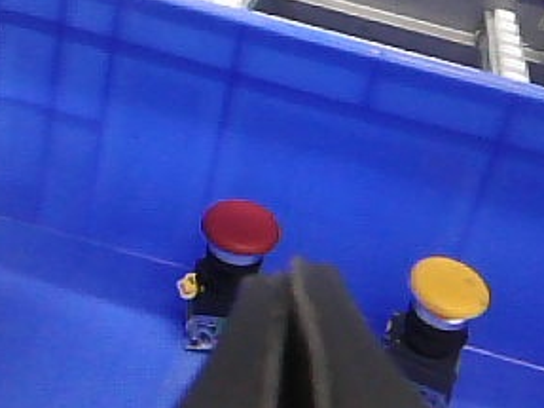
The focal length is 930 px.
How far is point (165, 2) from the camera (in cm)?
46.5
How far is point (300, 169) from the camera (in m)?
0.489
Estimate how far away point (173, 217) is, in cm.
51.6
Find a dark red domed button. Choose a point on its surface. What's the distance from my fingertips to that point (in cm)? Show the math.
Where the fingertips would meet: at (296, 341), depth ≈ 11.7 cm
Dark red domed button: at (237, 224), depth ≈ 45.4 cm
Ahead = object depth − fingertip depth = 45.4 − 11.7 = 33.7 cm
Right of the fingertips ≈ -2.0 cm
Down from the fingertips ≈ 3.6 cm
Total distance = √(ahead² + right² + down²) = √(33.7² + (-2.0)² + 3.6²) = 34.0 cm
